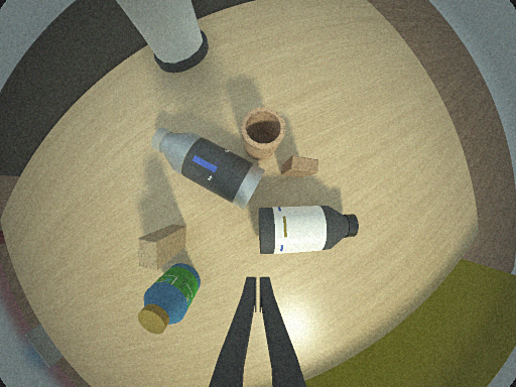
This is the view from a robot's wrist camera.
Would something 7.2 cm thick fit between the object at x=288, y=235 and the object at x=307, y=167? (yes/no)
no

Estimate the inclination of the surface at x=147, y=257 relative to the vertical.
90 deg

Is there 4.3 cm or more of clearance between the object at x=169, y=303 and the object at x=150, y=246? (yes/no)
no

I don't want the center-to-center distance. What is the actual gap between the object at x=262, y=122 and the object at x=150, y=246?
12.5 cm

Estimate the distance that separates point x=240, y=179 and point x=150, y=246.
11.2 cm

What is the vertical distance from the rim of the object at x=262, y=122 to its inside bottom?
7.2 cm

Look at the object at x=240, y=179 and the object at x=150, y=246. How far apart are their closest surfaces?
6.0 cm

